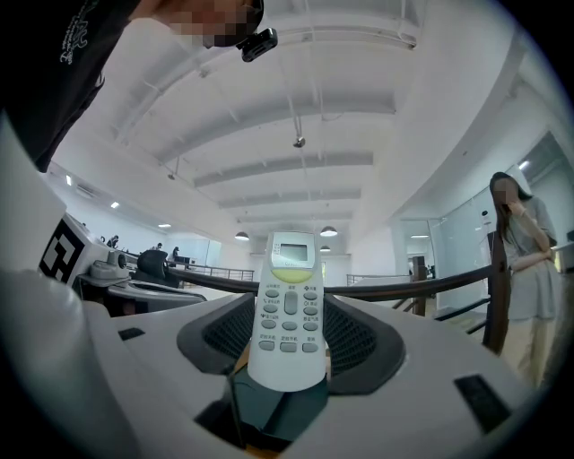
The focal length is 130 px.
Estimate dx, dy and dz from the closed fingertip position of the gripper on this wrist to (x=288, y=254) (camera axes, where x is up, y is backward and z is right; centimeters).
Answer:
(3.2, -0.7, 0.7)

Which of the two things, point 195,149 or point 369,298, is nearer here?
point 369,298

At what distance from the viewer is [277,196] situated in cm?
485.7

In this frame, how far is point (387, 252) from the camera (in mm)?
2965

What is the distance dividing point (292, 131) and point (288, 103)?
2.012ft

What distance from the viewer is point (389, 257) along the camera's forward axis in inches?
112.71

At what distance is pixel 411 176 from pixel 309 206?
12.121ft

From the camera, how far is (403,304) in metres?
1.577

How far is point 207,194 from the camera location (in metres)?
4.782

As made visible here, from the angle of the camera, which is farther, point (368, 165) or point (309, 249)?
point (368, 165)

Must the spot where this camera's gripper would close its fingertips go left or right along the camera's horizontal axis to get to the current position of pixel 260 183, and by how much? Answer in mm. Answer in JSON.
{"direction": "left", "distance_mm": 869}

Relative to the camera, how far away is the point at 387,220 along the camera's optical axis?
2.636m

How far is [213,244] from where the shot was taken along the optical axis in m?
5.939

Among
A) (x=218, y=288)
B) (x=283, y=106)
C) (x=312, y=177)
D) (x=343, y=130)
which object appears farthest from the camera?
(x=312, y=177)

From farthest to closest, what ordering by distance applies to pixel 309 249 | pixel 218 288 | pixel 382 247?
pixel 382 247 → pixel 218 288 → pixel 309 249

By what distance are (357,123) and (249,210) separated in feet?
15.467

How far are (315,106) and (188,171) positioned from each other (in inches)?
156.87

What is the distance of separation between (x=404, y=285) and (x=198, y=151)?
410.6cm

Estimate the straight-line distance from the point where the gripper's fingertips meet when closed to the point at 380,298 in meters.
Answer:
0.705

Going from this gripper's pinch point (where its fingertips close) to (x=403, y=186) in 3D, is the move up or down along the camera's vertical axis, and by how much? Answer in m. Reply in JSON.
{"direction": "up", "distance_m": 0.773}

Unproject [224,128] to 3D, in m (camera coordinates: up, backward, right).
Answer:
(2.097, -2.307, -1.314)

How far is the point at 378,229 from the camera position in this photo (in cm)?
343.7

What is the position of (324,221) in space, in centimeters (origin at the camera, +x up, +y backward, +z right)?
(33.0, -583.7, 158.1)

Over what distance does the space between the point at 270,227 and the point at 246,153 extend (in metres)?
3.810

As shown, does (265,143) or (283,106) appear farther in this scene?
(265,143)

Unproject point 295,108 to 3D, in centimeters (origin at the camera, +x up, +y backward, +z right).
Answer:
(212.4, -194.0, 13.2)

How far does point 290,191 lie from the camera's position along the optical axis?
455.0cm
